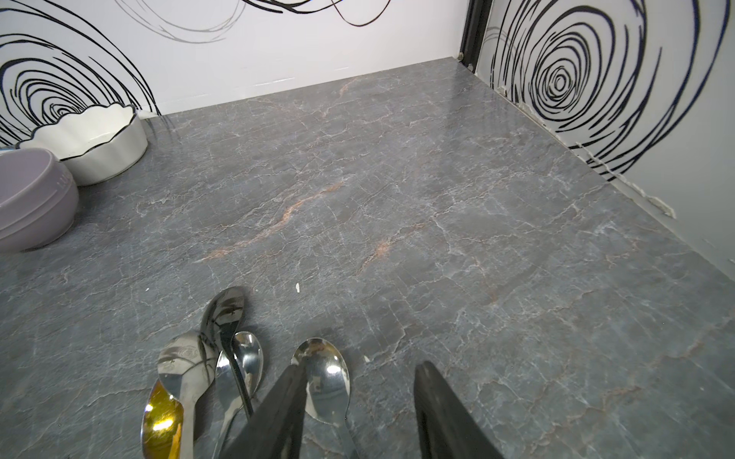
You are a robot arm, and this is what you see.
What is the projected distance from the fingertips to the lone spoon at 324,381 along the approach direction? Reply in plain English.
Roughly 5.3 centimetres.
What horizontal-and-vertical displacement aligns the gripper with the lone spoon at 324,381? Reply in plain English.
You'd go 2.6 centimetres left and 8.1 centimetres down.
